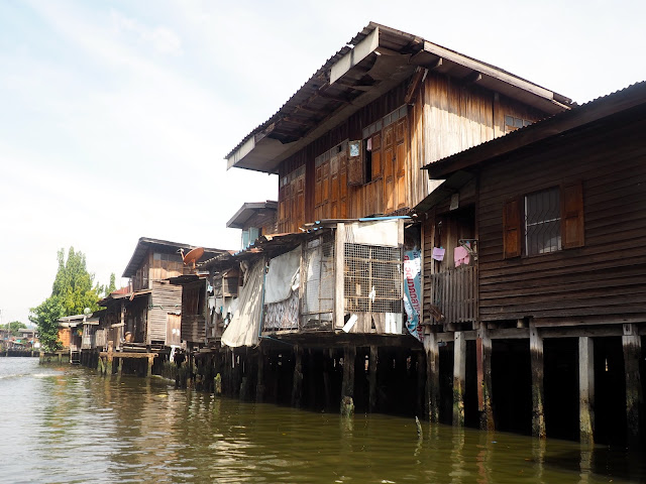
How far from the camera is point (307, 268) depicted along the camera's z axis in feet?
56.0

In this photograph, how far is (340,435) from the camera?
42.3ft

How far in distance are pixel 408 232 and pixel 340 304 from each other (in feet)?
9.42

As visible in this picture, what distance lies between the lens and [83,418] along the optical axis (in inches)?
630

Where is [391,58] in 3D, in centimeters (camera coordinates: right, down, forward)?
(171, -460, 1590)

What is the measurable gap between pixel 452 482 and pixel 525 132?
664 cm

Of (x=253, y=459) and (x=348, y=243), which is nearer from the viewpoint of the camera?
(x=253, y=459)

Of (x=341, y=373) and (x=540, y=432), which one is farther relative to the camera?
(x=341, y=373)

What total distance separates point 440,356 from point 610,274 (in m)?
6.90

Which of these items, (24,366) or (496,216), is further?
(24,366)

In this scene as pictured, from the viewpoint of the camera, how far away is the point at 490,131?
17594 mm

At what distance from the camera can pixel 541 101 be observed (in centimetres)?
1795

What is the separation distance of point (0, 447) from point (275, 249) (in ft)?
31.4

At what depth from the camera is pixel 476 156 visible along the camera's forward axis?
13109 millimetres

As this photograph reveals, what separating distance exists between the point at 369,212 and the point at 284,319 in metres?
3.93

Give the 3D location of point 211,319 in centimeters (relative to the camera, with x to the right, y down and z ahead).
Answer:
(-447, 310, 2539)

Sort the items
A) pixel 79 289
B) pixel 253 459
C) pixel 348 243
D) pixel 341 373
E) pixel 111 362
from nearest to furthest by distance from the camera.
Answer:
pixel 253 459
pixel 348 243
pixel 341 373
pixel 111 362
pixel 79 289

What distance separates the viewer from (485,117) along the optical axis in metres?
17.5

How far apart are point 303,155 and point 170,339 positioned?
2009 cm

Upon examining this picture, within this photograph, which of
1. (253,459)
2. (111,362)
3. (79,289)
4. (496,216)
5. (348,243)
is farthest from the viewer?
(79,289)

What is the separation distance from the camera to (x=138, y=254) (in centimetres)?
4478

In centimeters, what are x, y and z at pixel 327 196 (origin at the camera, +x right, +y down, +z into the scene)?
(15, -148, 2042)

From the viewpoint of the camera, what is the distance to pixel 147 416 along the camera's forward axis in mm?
16547
